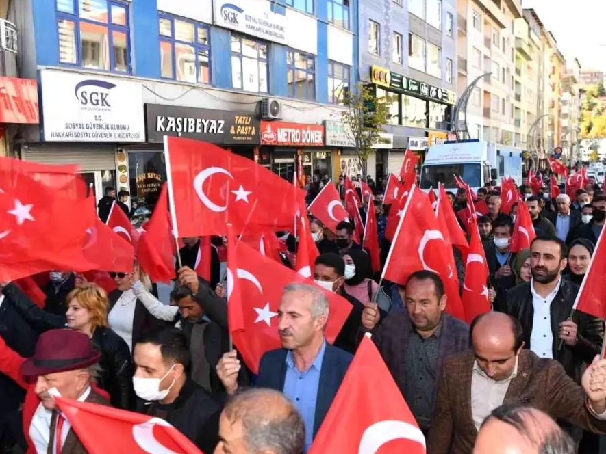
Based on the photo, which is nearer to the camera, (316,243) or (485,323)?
(485,323)

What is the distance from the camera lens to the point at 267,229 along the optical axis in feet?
19.4

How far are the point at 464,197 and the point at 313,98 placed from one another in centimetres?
1471

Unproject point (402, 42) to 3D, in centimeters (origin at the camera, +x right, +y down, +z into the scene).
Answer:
(526, -977, 3593)

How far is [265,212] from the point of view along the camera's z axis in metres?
5.84

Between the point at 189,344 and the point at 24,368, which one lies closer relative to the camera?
the point at 24,368

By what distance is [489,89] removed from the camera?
5378 cm

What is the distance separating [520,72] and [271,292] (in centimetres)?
7066

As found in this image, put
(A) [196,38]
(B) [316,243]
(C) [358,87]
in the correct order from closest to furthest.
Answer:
(B) [316,243], (A) [196,38], (C) [358,87]

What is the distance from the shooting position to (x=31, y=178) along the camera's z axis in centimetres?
438

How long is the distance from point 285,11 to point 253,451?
2437 cm

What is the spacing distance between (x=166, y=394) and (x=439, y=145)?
61.9 ft

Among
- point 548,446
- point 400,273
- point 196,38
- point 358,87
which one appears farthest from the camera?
point 358,87

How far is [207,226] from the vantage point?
5.32 meters

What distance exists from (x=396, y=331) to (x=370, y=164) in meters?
29.3

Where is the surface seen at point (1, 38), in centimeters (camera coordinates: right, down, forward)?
(-633, -395, 1411)

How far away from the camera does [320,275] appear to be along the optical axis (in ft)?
17.7

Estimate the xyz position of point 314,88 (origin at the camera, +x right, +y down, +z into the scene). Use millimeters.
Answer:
(471, -5641, 27509)

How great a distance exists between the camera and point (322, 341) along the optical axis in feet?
11.7

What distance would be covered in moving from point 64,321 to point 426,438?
2819mm

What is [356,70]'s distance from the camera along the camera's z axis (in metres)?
30.7

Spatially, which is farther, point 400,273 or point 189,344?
point 400,273

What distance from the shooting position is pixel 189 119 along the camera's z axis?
1947 cm
